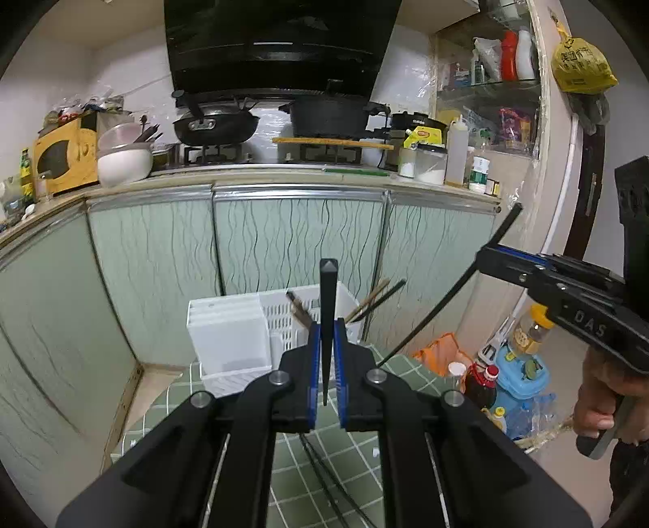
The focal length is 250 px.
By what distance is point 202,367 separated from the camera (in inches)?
12.02

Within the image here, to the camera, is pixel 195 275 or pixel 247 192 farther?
pixel 195 275

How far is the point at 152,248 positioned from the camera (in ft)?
1.911

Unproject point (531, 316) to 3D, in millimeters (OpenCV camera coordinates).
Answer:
(750, 171, 658)

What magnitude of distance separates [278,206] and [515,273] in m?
0.555

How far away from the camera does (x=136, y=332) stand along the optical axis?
27.55 inches

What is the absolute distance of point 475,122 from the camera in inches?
31.25

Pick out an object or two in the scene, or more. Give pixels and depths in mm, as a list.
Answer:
- black chopstick [327, 321]: 110 mm
- table [357, 455]: 301 mm
- blue container [523, 374]: 634 mm
- black pot [329, 118]: 709 mm
- white utensil holder [231, 337]: 304 mm
- wok [215, 126]: 629 mm

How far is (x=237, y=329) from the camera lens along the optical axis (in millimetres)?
303

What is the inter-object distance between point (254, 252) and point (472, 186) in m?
0.731

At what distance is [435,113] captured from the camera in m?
1.008

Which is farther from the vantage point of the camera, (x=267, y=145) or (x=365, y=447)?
(x=267, y=145)

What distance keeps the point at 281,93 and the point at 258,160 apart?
1.101ft

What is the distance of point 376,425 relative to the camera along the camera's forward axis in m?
0.064

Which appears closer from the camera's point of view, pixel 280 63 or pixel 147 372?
pixel 280 63

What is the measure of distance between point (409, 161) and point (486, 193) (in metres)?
0.301

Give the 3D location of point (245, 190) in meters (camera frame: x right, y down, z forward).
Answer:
(-0.193, -0.191, 0.568)

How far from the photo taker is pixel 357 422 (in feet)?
0.211
